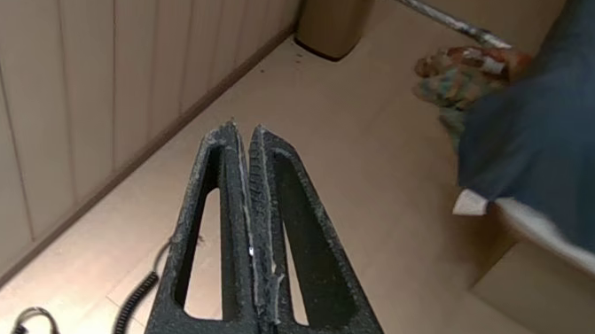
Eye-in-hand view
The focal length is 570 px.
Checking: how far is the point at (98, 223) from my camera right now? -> 42 inches.
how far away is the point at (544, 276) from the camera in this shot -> It's about 43 inches away.
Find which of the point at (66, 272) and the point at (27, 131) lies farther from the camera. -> The point at (66, 272) is farther.
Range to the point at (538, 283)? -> I'd estimate 44 inches.
